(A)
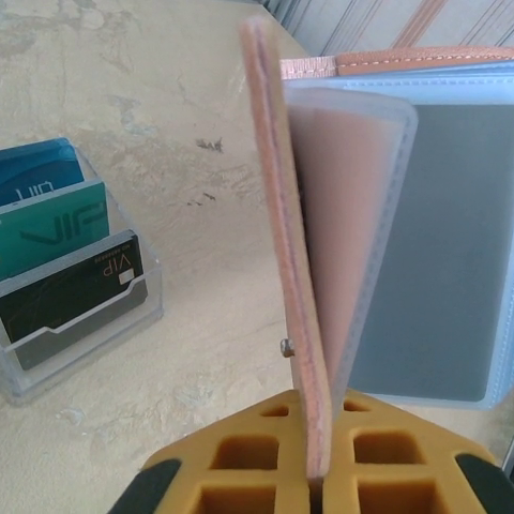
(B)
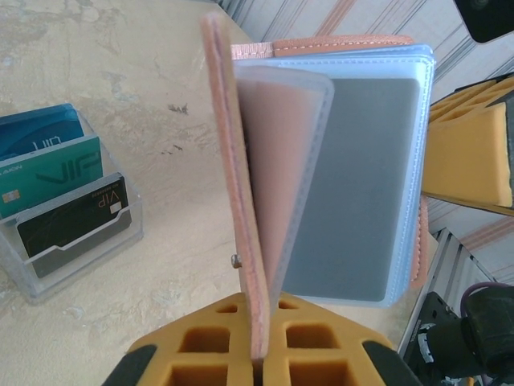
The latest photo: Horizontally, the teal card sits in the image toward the left.
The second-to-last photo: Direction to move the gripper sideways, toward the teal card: left.
